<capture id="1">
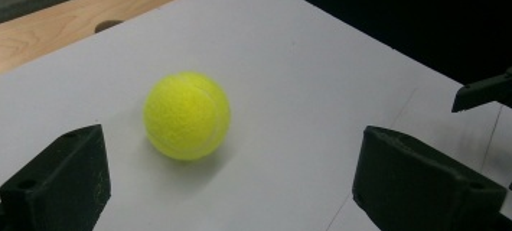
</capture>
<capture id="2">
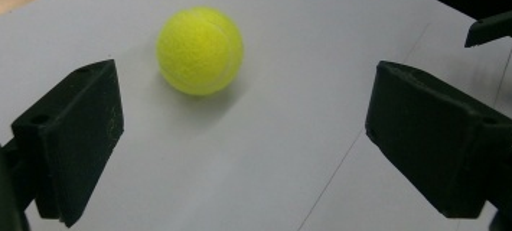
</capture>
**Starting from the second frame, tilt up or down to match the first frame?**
up

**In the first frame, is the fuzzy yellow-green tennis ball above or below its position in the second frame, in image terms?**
below

